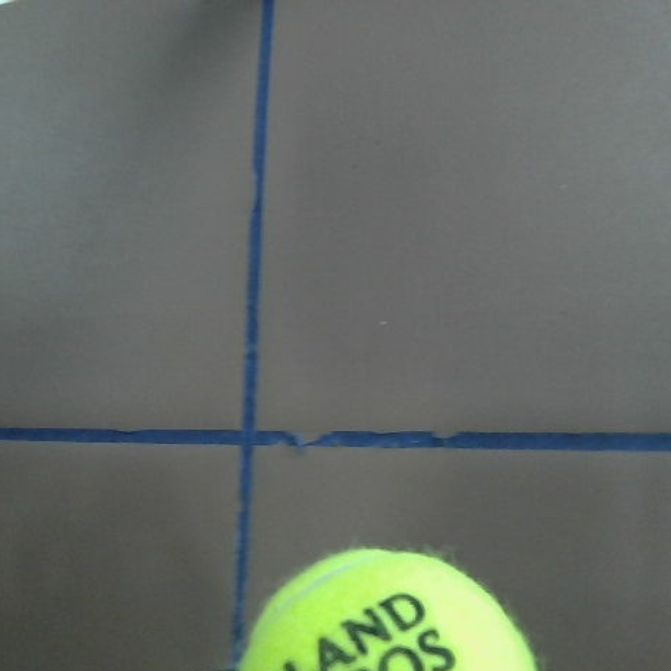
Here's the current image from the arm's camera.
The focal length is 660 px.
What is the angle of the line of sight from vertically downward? Around 23 degrees
